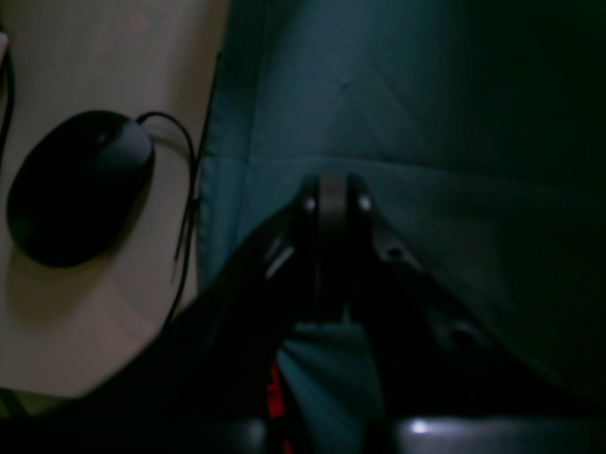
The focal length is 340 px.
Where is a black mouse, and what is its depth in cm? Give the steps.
Location: (79, 186)
Edge pixels: (36, 260), (118, 114)
Size in the image = sqrt((118 - 36)**2 + (260 - 114)**2) = 167 px
Physical size ~ 10.4 cm
Depth = focal length * physical size / size in the image = 340 * 10.4 / 167 = 21.2 cm
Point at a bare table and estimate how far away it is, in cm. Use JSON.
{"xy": [174, 75], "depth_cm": 24.1}
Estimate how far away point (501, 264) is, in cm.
22.7
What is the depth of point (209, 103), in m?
0.237
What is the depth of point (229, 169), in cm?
22.7
